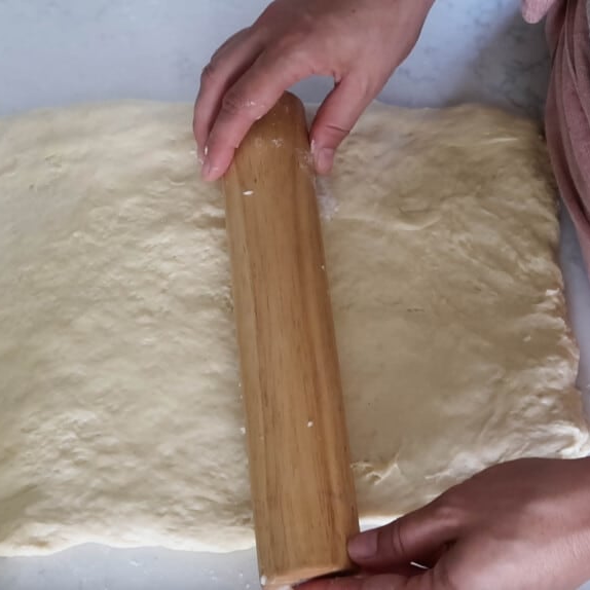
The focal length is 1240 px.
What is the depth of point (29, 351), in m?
0.767
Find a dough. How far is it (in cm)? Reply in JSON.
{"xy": [135, 344], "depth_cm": 76.3}
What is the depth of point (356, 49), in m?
0.763
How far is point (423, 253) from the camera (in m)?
0.787
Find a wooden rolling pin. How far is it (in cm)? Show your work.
Location: (286, 354)
Edges: (282, 97), (307, 577)
Apparent size = sqrt((307 - 282)**2 + (577 - 97)**2) = 481 px
True size ~ 27.2 cm
Depth = focal length * true size / apparent size = 1240 * 27.2 / 481 = 70.1 cm
